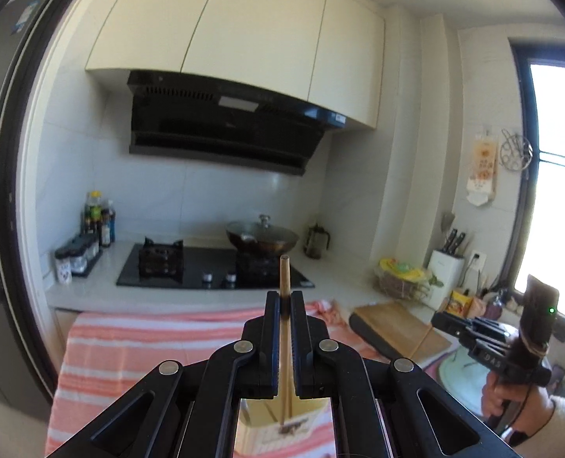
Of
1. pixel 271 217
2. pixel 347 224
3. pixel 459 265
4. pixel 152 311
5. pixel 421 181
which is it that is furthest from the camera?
pixel 271 217

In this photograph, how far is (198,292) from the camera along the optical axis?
0.740m

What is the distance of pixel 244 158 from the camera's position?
1.107 metres

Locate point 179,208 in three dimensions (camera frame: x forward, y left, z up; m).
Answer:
(1.126, 0.512, 0.105)

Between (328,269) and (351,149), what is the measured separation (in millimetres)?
633

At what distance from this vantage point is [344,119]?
0.954m

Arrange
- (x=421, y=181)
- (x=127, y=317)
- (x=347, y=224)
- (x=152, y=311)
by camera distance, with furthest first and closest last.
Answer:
(x=347, y=224), (x=421, y=181), (x=152, y=311), (x=127, y=317)

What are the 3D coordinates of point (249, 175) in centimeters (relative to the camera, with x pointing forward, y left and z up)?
(123.0, 17.2, 28.0)

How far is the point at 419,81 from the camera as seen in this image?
3.026ft

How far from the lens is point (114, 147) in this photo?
0.909 m

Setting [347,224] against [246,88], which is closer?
[246,88]

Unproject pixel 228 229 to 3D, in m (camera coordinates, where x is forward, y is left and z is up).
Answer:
(0.973, 0.220, -0.002)

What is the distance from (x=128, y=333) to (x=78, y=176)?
26.62 inches

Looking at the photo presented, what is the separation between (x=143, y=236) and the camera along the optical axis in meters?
1.078

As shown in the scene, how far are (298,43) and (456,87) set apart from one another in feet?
2.617

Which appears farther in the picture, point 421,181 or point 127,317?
point 421,181

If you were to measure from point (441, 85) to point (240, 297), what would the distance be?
51.10 inches

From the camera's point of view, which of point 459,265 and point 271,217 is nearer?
point 459,265

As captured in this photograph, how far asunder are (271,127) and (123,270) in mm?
852

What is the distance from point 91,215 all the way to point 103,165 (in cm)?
26.8

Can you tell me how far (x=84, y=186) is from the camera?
0.785 m

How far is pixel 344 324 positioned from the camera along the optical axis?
2.574 ft

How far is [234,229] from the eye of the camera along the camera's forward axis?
982 mm
